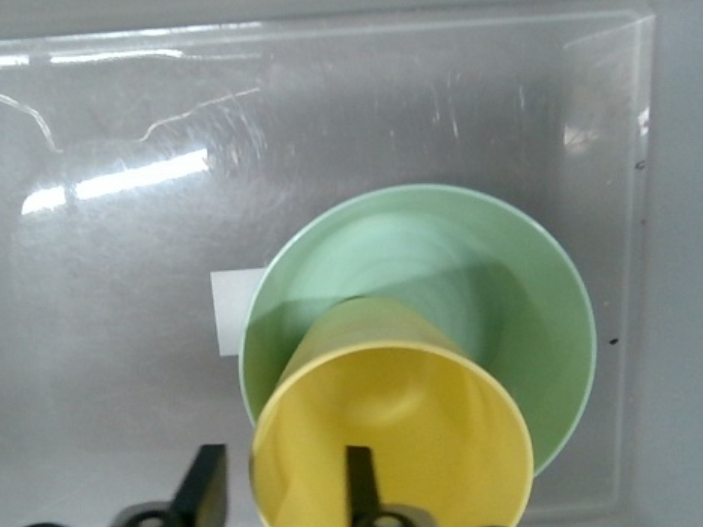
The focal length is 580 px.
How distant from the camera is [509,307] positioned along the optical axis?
0.764ft

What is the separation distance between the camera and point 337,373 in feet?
0.78

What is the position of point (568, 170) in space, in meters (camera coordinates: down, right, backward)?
(-0.036, 0.084, -0.232)

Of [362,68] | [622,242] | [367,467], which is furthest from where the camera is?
[622,242]

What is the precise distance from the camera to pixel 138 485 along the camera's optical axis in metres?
0.24

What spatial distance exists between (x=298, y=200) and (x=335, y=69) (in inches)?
1.98

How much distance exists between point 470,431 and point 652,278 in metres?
0.10

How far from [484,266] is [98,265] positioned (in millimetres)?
152

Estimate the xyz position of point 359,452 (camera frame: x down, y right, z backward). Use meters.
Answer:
(0.050, 0.002, -0.153)

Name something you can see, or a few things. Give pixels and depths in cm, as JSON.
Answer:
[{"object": "bowl", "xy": [496, 292], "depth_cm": 23.4}, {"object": "white label", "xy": [229, 310], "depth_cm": 23.1}, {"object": "cup", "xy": [398, 442], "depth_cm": 22.4}]

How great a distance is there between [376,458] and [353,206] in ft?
0.31

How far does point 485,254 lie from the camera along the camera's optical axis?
0.23 metres

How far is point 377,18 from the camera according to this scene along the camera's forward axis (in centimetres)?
21.5

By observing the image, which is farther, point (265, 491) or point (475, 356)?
point (475, 356)

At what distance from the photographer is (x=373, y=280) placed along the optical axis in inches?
9.19

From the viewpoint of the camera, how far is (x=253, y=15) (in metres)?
0.21

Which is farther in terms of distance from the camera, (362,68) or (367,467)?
(362,68)

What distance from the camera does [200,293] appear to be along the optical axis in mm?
229
